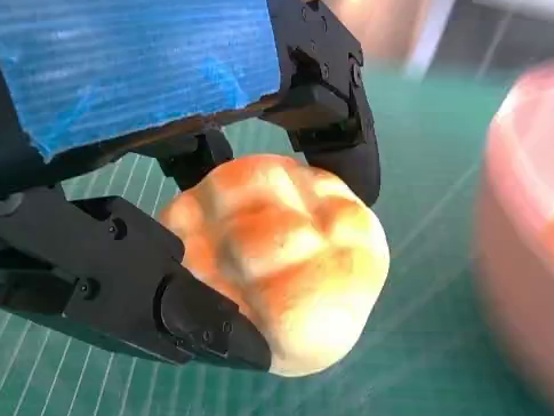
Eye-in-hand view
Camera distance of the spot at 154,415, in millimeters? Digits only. 173
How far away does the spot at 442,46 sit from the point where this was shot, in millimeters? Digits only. 1142
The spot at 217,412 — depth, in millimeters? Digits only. 177
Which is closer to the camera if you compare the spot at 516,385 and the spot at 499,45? spot at 516,385
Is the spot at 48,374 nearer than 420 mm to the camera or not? Yes
